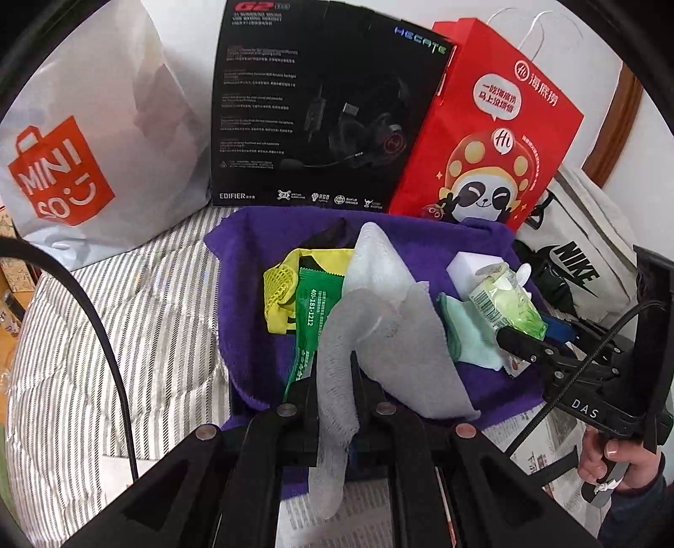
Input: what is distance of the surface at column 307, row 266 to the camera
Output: 203 millimetres
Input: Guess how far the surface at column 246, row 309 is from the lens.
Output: 162 millimetres
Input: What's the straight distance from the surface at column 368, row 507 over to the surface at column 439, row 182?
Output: 316 millimetres
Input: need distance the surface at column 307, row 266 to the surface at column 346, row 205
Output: 125 millimetres
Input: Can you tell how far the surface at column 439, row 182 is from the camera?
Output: 262 millimetres
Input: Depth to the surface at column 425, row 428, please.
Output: 72 millimetres
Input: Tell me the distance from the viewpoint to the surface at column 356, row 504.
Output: 124 millimetres
